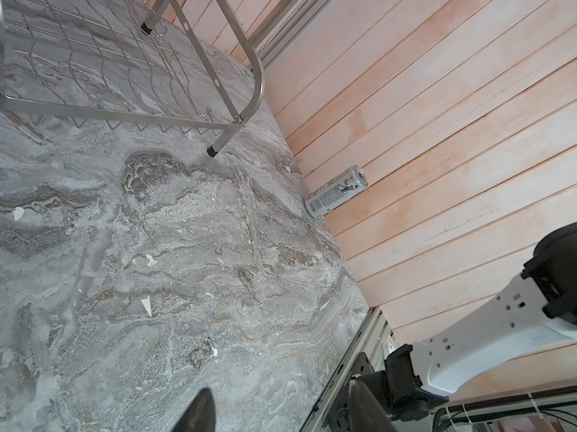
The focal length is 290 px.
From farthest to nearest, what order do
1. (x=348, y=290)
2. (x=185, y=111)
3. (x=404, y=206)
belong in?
(x=404, y=206)
(x=348, y=290)
(x=185, y=111)

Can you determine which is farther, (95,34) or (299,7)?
(299,7)

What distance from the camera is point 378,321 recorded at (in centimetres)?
74.3

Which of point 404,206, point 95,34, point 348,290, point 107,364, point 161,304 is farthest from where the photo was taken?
point 404,206

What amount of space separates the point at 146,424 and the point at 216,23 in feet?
2.453

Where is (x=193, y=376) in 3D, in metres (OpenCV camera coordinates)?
(-0.101, 0.159, 0.294)

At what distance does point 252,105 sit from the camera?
1.478ft

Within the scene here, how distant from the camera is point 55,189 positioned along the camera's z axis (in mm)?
277

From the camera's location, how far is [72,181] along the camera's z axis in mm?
295

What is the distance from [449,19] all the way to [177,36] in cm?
59.0

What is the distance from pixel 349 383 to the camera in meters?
0.484

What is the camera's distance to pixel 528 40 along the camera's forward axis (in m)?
0.624

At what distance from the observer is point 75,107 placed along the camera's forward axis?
23.8cm

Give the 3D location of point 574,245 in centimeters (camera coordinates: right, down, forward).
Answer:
(29.3, 2.9, 30.3)

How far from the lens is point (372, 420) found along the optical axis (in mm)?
73

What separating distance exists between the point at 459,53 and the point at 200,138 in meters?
0.597

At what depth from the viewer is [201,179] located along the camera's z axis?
0.453 metres

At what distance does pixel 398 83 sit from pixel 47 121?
2.316 ft

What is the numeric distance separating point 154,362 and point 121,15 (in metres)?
0.509

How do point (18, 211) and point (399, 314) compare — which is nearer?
point (18, 211)

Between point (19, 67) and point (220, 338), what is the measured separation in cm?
35.0

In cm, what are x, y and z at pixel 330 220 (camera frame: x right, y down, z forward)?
(12.0, 1.5, 83.9)

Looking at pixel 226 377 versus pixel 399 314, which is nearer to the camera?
pixel 226 377
